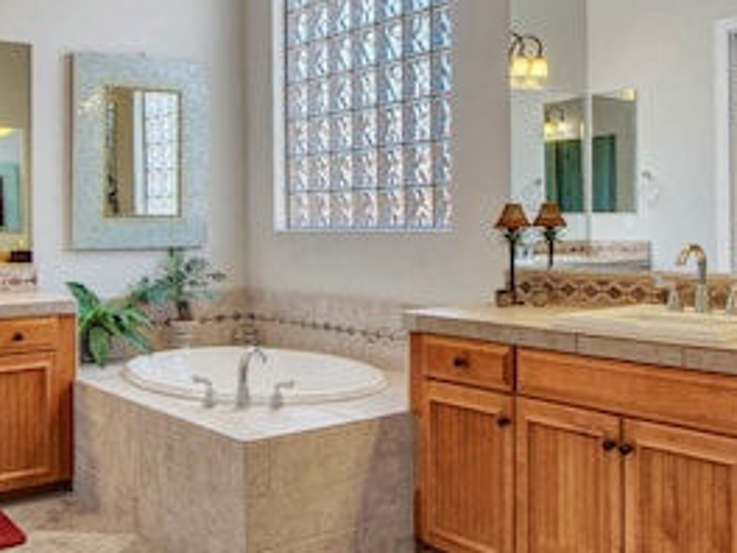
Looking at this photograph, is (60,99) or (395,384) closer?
(395,384)

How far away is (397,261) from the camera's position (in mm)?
4056

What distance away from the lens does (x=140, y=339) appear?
4.34 m

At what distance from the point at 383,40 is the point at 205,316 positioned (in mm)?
1639

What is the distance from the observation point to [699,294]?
110 inches

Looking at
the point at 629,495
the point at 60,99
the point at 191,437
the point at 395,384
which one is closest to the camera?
the point at 629,495

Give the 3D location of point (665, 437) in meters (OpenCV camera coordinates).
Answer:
(0.73, 0.39, 2.42)

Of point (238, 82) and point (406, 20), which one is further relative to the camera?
point (238, 82)

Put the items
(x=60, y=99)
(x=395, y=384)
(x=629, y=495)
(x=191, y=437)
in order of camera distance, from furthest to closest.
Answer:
(x=60, y=99)
(x=395, y=384)
(x=191, y=437)
(x=629, y=495)

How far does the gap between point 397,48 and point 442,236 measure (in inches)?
34.4

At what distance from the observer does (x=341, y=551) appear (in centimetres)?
303

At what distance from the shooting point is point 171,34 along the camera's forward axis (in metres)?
4.67

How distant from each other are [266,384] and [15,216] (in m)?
1.34

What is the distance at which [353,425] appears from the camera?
3.03m

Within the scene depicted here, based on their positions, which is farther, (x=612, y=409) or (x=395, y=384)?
(x=395, y=384)

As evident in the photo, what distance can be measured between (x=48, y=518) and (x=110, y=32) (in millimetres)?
2202

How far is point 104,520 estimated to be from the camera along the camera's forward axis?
362 cm

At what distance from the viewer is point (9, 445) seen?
12.5ft

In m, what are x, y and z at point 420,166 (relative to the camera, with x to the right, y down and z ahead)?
(0.22, -0.47, 4.04)

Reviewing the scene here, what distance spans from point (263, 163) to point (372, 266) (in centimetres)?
98

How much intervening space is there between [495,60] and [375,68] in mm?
808

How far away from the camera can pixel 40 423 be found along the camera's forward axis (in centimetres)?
387

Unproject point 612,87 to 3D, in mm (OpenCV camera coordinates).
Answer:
(794, -617, 3093)
